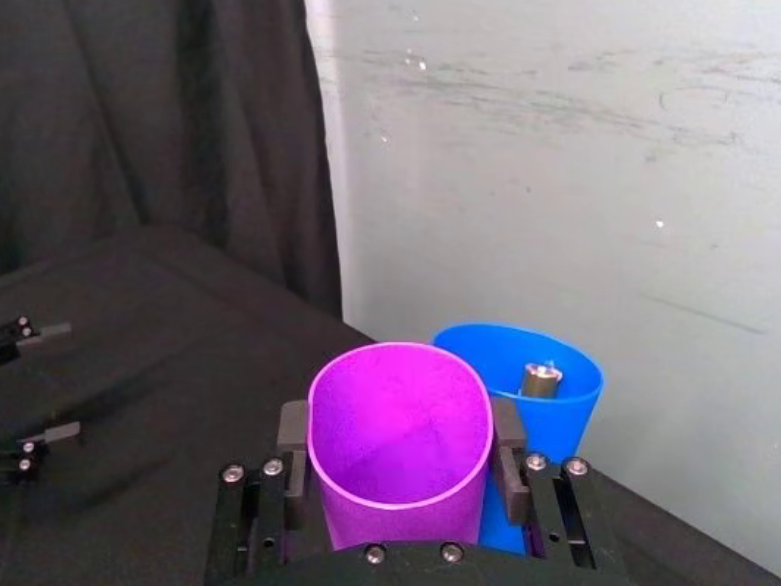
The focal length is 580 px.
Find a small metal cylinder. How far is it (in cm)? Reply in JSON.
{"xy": [536, 379], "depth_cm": 28.7}
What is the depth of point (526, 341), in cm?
30.6
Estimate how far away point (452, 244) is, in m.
0.834
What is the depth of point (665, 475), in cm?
70.2
